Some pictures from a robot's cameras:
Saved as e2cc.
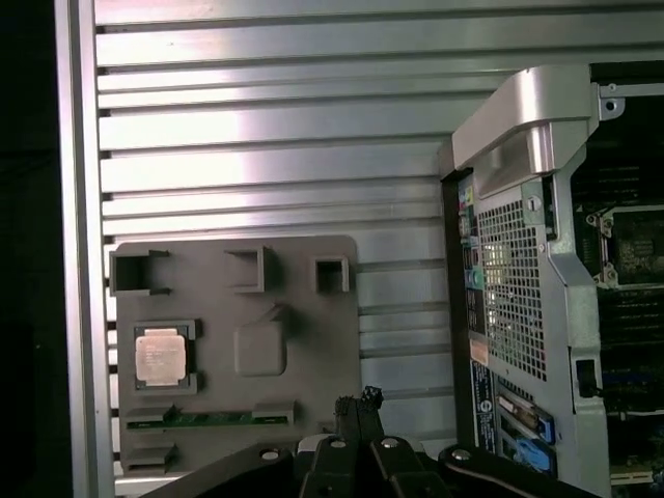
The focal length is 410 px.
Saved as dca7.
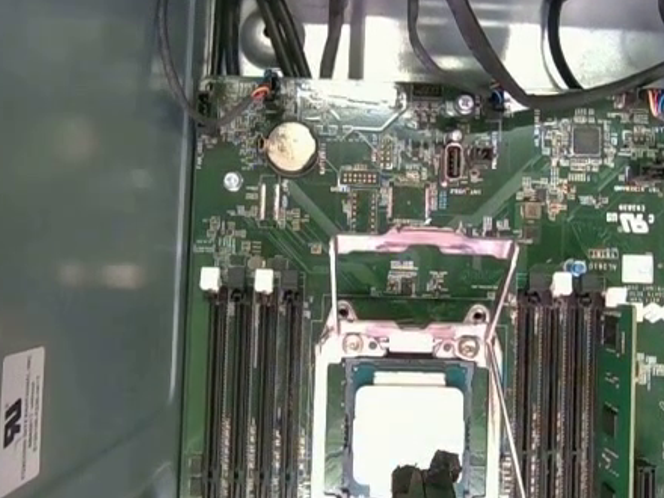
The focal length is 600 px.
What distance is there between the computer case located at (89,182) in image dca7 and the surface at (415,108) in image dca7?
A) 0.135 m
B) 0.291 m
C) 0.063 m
A)
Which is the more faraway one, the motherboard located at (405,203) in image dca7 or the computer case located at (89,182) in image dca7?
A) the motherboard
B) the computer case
A)
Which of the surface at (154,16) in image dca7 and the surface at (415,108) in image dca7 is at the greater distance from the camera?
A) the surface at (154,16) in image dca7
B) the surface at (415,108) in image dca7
B)
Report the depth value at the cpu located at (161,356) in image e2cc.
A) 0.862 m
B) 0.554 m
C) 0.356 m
C)
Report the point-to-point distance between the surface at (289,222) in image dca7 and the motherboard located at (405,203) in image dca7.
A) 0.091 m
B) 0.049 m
B)
